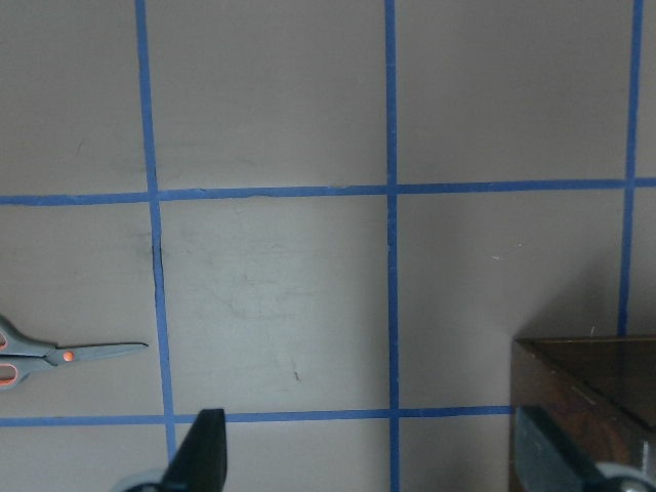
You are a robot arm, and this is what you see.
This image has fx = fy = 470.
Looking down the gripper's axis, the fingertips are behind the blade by 309 millimeters.
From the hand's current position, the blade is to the left.
